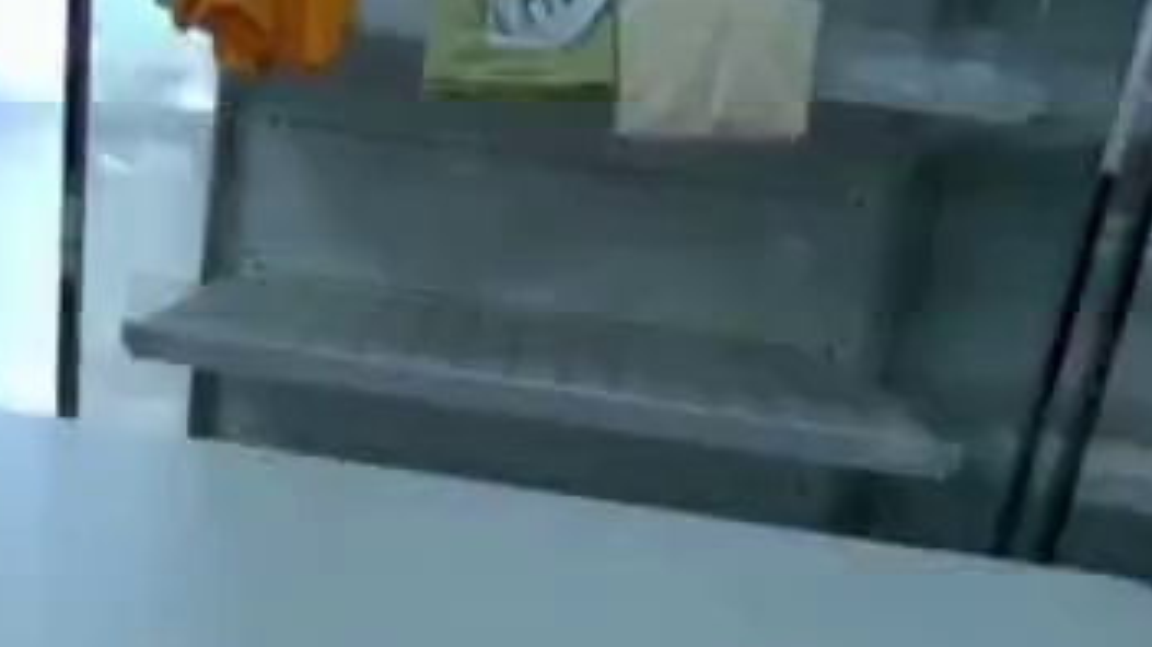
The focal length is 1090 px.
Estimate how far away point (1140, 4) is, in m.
0.950
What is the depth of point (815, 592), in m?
0.536
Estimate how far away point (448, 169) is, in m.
1.473
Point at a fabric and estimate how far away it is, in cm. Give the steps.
Pixel: (717, 31)
Opposite edges: (623, 53), (816, 60)
Size in pixels = sqrt((816 - 623)^2 + (60 - 53)^2) = 193 px
True size: about 18.9 cm
Distance = focal length * true size / size in pixels = 1090 * 18.9 / 193 = 106.7 cm
